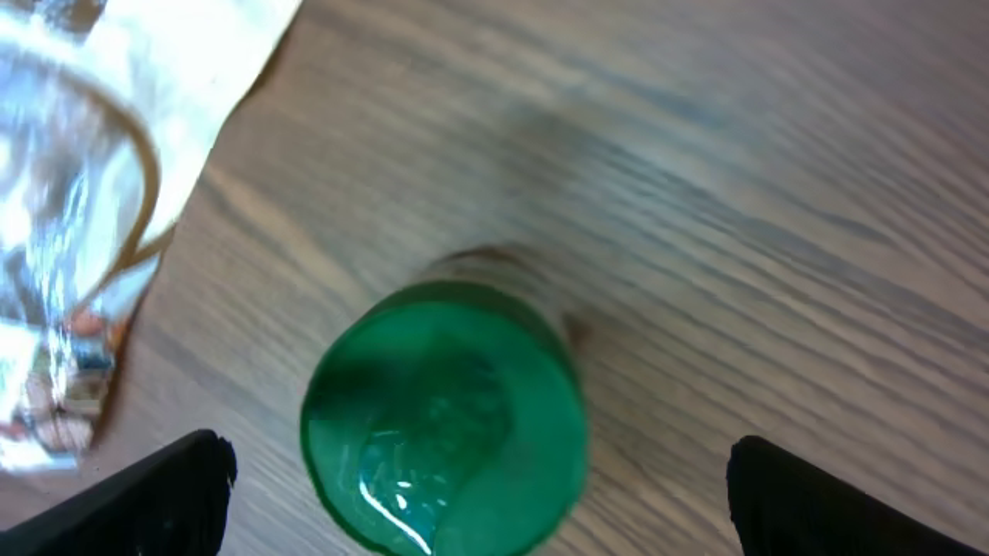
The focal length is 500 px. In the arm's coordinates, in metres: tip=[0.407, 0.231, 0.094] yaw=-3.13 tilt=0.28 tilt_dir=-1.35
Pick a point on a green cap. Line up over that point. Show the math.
Green cap: pixel (444, 425)
Where the gripper would land: (493, 432)
Gap right in the picture ≈ -0.011 m
Gap up in the picture ≈ 0.001 m
Picture right, in the arm's axes = (cos(yaw), sin(yaw)) = (cos(-3.13), sin(-3.13)) = (-1.000, -0.012)
Picture up, in the arm's axes = (-sin(yaw), cos(yaw)) = (0.012, -1.000)
Move = gap right · picture right + gap up · picture up = -0.011 · (-1.000, -0.012) + 0.001 · (0.012, -1.000) = (0.011, -0.001) m
New position = tip + move = (0.407, 0.231) + (0.011, -0.001) = (0.418, 0.230) m
Length of the move = √(0.011² + (-0.001)²) = 0.011 m
Lined up before the move (within 0.02 m)? 0.011 < 0.02, so yes
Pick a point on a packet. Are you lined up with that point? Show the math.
Packet: pixel (129, 71)
Where the gripper would land: (493, 432)
Gap right in the picture ≈ -0.124 m
Gap up in the picture ≈ 0.089 m
Picture right, in the arm's axes = (cos(yaw), sin(yaw)) = (cos(-3.13), sin(-3.13)) = (-1.000, -0.012)
Picture up, in the arm's axes = (-sin(yaw), cos(yaw)) = (0.012, -1.000)
Move = gap right · picture right + gap up · picture up = -0.124 · (-1.000, -0.012) + 0.089 · (0.012, -1.000) = (0.125, -0.088) m
New position = tip + move = (0.407, 0.231) + (0.125, -0.088) = (0.532, 0.143) m
Length of the move = √(0.125² + (-0.088)²) = 0.153 m
Lined up (within 0.02 m)? 0.153 ≥ 0.02, so no
